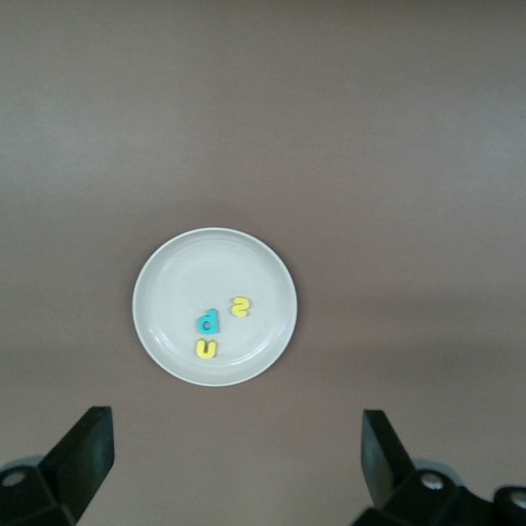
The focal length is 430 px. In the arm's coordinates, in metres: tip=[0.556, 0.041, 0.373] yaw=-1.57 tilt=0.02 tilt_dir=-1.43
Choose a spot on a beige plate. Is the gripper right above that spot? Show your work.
Beige plate: pixel (266, 264)
Where the gripper would land: (252, 279)
Error right in the picture ≈ 0.018 m
Error up in the picture ≈ 0.019 m
Picture right, in the arm's axes = (cos(yaw), sin(yaw)) = (cos(-1.57), sin(-1.57)) = (0.001, -1.000)
Picture up, in the arm's axes = (-sin(yaw), cos(yaw)) = (1.000, 0.001)
Move = error right * picture right + error up * picture up = 0.018 * (0.001, -1.000) + 0.019 * (1.000, 0.001) = (0.019, -0.018) m
New position = tip + move = (0.556, 0.041) + (0.019, -0.018) = (0.575, 0.023) m
Length of the move = sqrt(0.019^2 + (-0.018)^2) = 0.026 m
Lined up (within 0.02 m)? 0.026 >= 0.02, so no
